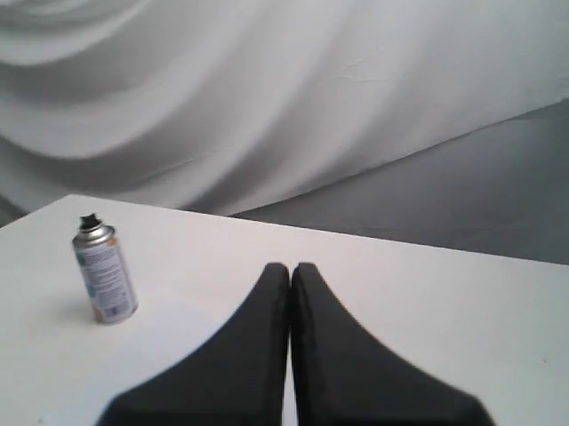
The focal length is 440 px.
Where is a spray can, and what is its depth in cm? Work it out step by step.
Position in the image: (95, 241)
Opposite edges: (87, 216), (120, 321)
Size in pixels = sqrt((120 - 87)**2 + (321 - 216)**2) = 110 px
Physical size ~ 16.4 cm
Depth = focal length * physical size / size in pixels = 440 * 16.4 / 110 = 65.6 cm
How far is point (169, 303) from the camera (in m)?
0.676
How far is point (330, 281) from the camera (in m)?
0.671
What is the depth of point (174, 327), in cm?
62.2
